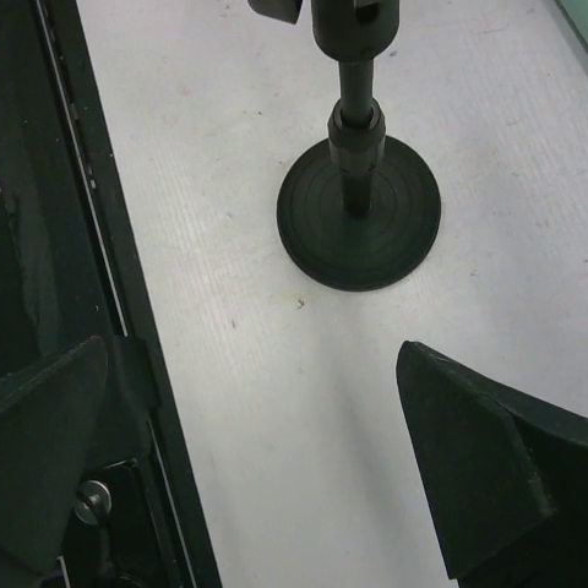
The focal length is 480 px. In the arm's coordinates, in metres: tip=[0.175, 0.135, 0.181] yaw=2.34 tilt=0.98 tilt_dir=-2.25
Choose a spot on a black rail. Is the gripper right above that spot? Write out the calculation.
Black rail: at (5, 221)
Going straight down, the gripper lands at: (305, 347)
Offset right in the picture ≈ -0.241 m
Offset up in the picture ≈ 0.099 m
Picture right, in the arm's axes = (cos(yaw), sin(yaw)) = (cos(2.34), sin(2.34)) = (-0.696, 0.718)
Picture up, in the arm's axes = (-sin(yaw), cos(yaw)) = (-0.718, -0.696)
Move = offset right × picture right + offset up × picture up = -0.241 × (-0.696, 0.718) + 0.099 × (-0.718, -0.696) = (0.097, -0.242) m
Goal = tip + move = (0.175, 0.135) + (0.097, -0.242) = (0.272, -0.107) m
Length of the move = √(0.097² + (-0.242)²) = 0.261 m
Lined up (within 0.02 m)? 0.261 ≥ 0.02, so no
